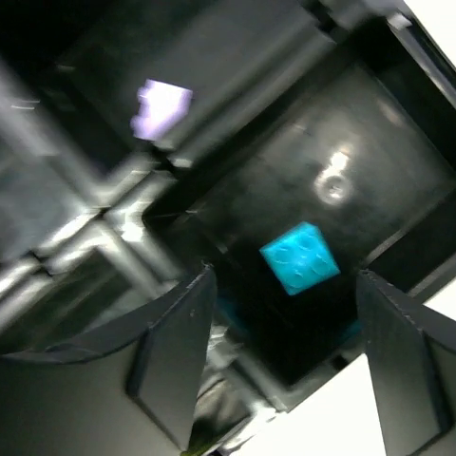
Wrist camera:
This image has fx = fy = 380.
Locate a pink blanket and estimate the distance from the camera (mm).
not found
